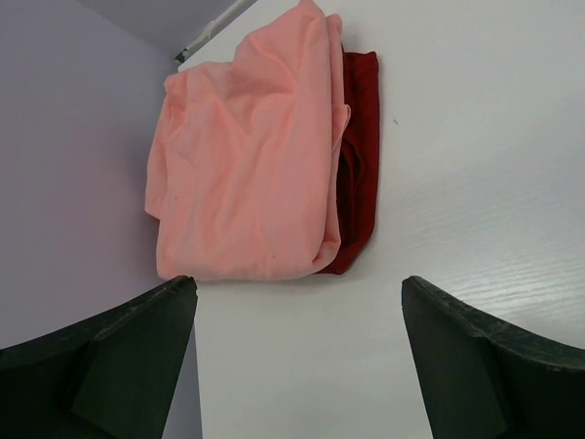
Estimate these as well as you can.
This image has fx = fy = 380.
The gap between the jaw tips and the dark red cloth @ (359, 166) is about 197 mm.
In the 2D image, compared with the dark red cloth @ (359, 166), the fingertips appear lower.
